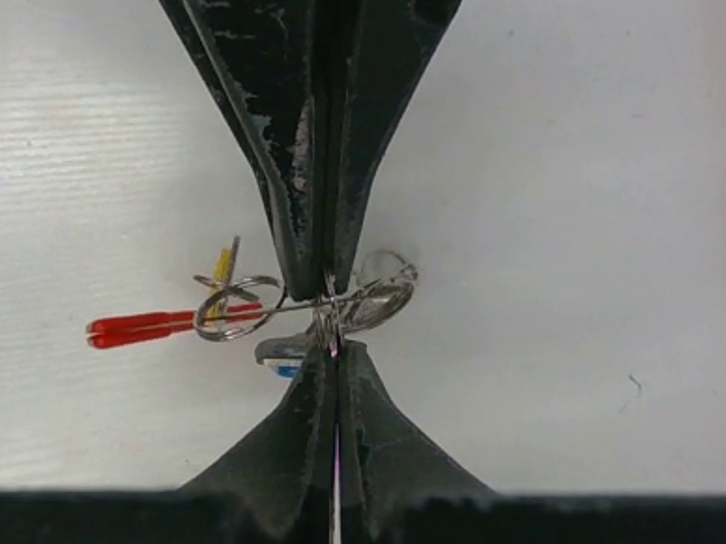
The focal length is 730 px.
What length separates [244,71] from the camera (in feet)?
0.34

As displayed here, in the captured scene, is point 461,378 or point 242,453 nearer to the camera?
point 242,453

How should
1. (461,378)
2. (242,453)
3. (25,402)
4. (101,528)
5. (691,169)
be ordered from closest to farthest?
(101,528), (242,453), (25,402), (461,378), (691,169)

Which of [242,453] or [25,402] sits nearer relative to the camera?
[242,453]

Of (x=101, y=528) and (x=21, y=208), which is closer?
(x=101, y=528)

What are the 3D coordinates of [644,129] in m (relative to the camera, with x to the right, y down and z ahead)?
(0.129, -0.065, 0.336)

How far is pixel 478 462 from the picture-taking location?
0.31 m

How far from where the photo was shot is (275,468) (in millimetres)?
83

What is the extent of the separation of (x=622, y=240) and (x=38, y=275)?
0.25 m

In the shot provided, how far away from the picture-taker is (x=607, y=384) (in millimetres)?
327

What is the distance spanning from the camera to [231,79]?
4.12 inches

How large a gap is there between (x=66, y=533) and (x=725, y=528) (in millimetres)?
29

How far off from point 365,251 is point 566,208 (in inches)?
3.67

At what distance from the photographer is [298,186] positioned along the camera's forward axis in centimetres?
12.7

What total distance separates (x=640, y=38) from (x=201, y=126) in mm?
204

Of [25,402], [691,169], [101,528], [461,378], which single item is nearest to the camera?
[101,528]

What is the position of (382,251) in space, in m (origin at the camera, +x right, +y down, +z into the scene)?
(0.008, -0.009, 0.307)

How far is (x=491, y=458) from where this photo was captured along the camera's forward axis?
0.31m

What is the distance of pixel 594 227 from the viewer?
0.33m

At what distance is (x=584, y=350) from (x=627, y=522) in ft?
1.00

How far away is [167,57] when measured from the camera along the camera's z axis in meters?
0.29

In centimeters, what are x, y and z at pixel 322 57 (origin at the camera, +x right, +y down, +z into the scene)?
(-0.6, -3.2, 11.0)

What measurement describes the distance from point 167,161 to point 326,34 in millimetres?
195
